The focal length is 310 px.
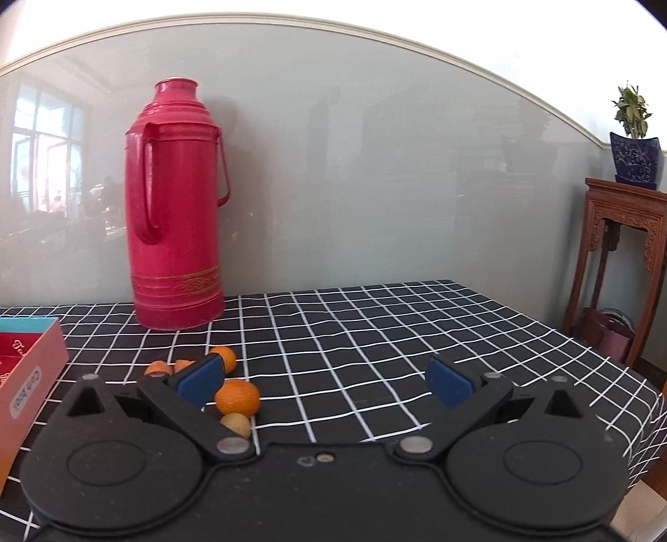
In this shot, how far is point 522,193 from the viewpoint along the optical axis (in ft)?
2.341

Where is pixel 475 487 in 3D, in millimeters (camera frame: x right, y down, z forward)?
(26, 36, 41)

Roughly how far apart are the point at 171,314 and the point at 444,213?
1.909ft

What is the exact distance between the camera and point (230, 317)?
0.453m

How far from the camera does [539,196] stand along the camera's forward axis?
74.1 centimetres

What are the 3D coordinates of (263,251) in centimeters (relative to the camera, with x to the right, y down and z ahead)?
(-11.3, -5.9, 55.7)

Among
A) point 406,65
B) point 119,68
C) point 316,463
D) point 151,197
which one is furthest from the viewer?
point 406,65

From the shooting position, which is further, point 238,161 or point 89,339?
point 238,161

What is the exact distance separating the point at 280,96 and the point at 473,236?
21.18 inches

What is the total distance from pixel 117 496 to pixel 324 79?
0.629 meters

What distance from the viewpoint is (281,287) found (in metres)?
0.584

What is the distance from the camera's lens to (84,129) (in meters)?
0.388

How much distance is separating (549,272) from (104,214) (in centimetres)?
121.8

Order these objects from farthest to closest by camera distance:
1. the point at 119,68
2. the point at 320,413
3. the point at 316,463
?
the point at 119,68 → the point at 320,413 → the point at 316,463

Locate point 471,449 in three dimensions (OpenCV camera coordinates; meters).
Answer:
(0.030, 0.034, 0.052)

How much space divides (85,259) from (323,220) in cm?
46.8

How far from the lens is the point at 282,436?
232 millimetres

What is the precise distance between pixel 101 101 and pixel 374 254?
0.632 metres

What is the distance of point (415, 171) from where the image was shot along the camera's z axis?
1.980ft

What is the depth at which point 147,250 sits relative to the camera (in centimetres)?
36.5

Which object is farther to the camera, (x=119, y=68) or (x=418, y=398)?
(x=119, y=68)

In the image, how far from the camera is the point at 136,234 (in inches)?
13.20

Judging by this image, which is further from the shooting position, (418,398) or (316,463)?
(418,398)
